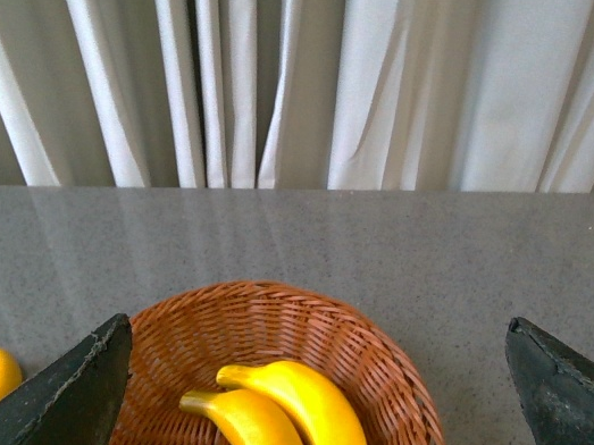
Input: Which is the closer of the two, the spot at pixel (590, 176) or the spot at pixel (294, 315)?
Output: The spot at pixel (294, 315)
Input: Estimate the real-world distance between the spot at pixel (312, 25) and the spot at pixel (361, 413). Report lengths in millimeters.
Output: 419 mm
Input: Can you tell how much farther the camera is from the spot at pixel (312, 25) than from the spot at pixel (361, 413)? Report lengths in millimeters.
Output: 212 mm
